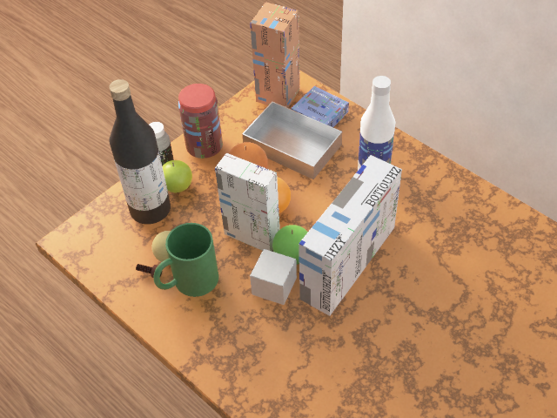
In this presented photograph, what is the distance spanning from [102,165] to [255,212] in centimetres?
159.4

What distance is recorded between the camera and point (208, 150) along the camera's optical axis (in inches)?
59.63

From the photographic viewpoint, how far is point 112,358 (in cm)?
232.0

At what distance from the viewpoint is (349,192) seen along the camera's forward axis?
1.266 m

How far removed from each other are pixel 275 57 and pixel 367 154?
0.268m

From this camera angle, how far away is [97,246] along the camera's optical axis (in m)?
1.415

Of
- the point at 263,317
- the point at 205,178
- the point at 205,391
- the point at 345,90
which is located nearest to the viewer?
the point at 205,391

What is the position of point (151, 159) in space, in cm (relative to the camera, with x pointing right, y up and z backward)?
(-21.1, 8.2, -132.8)

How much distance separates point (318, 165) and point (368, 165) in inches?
7.85

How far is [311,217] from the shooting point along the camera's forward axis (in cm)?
143.9

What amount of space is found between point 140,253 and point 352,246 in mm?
392

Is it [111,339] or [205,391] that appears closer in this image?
[205,391]

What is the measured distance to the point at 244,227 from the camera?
4.495 feet

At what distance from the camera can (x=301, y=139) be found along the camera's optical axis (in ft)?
5.103

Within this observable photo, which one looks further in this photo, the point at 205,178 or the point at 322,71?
the point at 322,71

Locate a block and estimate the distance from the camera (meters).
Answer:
[273, 276], 1.292 meters

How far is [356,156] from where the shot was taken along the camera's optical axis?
5.011 feet

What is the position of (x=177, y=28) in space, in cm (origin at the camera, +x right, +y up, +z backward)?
(-41.4, 73.8, -325.4)
